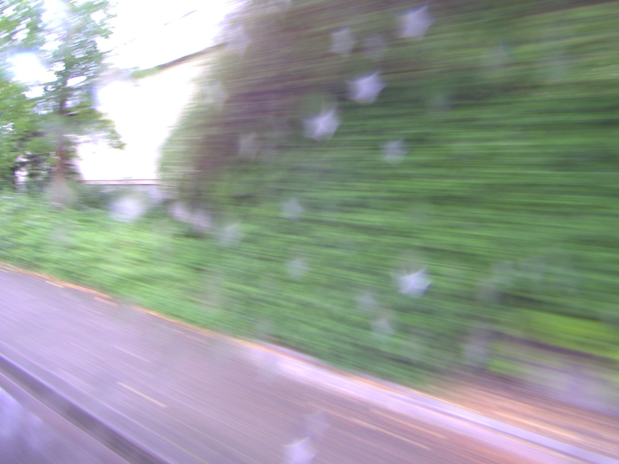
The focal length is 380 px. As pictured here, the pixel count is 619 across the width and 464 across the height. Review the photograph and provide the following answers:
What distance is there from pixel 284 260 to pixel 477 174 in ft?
7.22

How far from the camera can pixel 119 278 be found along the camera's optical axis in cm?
590

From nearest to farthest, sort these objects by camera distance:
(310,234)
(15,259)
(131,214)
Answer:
1. (310,234)
2. (15,259)
3. (131,214)

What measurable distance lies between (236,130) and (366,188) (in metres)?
1.94

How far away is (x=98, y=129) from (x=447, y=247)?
994cm

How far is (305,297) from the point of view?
405 cm

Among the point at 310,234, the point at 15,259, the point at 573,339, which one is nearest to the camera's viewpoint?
the point at 573,339

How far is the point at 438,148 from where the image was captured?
3259 mm

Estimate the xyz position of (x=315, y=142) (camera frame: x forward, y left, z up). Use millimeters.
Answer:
(4104, -69, 922)

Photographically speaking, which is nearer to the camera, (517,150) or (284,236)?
(517,150)

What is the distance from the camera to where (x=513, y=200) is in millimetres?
3185

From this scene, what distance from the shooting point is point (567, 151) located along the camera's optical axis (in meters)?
2.78

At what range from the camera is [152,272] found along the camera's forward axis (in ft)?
19.4

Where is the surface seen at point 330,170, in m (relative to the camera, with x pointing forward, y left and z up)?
(3.90, -0.22, 0.60)

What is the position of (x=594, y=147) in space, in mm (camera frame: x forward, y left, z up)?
(2677, -2002, 569)

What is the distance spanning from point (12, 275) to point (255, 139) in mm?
5632

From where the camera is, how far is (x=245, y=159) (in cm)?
517

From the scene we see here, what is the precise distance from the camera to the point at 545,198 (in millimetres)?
2899

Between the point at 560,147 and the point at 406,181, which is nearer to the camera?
the point at 560,147

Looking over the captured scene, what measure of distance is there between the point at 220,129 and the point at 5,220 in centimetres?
728

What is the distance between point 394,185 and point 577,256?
5.00 feet

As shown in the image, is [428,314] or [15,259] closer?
[428,314]

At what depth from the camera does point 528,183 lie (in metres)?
2.93
